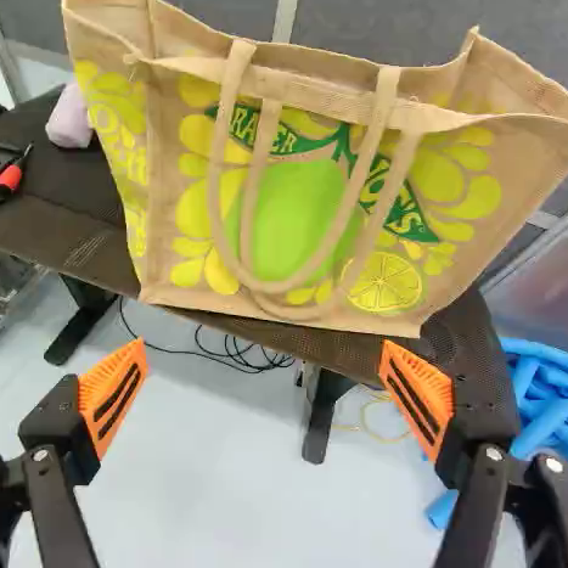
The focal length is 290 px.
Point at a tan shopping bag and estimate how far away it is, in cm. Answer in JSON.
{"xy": [296, 209], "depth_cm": 38.5}
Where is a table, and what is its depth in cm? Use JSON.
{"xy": [48, 209], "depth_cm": 50.2}
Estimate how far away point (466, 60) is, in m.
0.309
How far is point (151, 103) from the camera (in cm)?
31.5
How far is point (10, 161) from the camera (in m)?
0.531
